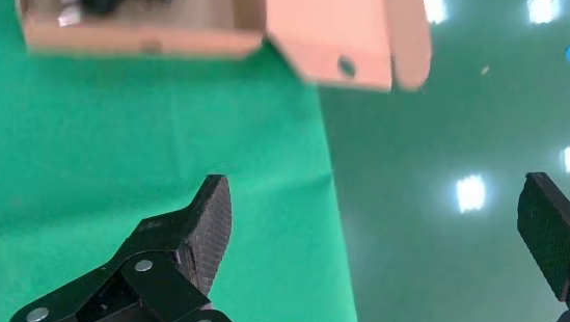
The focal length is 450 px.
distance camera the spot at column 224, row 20 17.2 in
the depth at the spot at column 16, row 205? 14.3 in
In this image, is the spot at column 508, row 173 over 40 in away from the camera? no
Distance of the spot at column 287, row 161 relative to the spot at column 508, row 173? 13.5 in
